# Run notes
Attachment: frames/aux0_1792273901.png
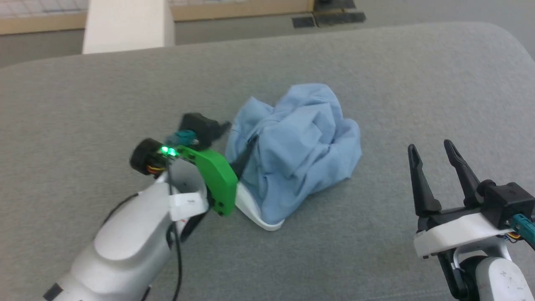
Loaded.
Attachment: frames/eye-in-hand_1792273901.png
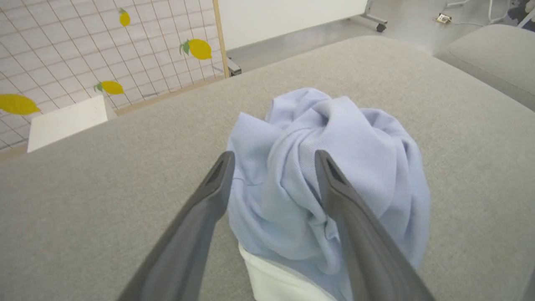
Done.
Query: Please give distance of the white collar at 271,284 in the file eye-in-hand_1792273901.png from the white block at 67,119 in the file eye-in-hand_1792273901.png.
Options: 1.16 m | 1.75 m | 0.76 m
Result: 0.76 m
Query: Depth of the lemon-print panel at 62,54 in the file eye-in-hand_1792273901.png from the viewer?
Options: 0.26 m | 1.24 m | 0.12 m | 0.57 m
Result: 0.57 m
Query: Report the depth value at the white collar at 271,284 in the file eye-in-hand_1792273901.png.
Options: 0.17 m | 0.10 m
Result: 0.17 m
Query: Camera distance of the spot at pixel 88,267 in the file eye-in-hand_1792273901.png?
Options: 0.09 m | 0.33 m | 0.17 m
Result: 0.17 m
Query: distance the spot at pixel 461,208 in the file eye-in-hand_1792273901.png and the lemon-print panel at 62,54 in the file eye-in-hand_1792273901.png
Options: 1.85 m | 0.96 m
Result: 0.96 m
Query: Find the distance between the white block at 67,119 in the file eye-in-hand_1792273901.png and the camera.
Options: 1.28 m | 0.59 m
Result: 0.59 m
